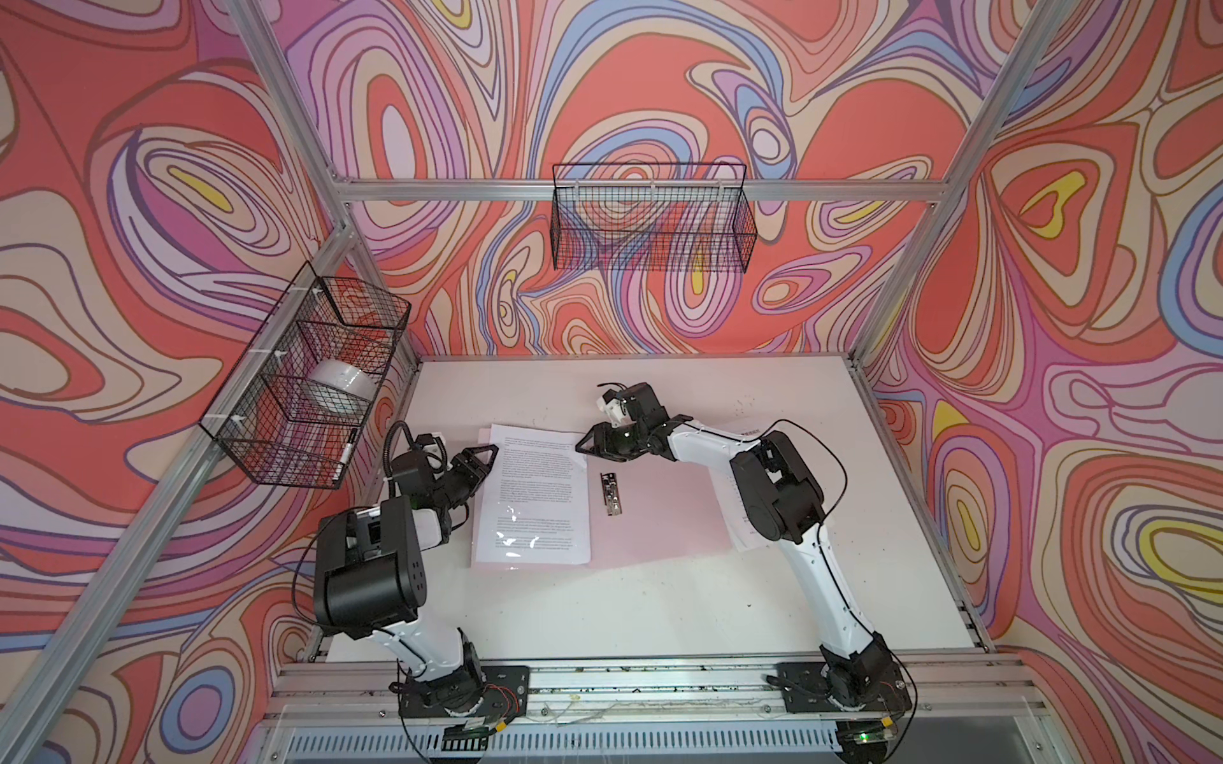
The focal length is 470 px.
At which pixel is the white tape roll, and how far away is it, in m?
(342, 386), 0.744 m
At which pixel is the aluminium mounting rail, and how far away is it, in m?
(304, 692), 0.755 m
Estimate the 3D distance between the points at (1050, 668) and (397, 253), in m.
1.41
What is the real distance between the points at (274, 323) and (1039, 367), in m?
1.22
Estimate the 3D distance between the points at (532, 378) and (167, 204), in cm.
77.2
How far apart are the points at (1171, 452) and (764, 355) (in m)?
0.79
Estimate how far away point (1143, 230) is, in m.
0.59
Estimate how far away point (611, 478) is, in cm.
99.7
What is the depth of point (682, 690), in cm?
76.0
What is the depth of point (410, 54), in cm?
77.5
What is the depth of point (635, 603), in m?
0.84
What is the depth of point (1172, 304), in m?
0.56
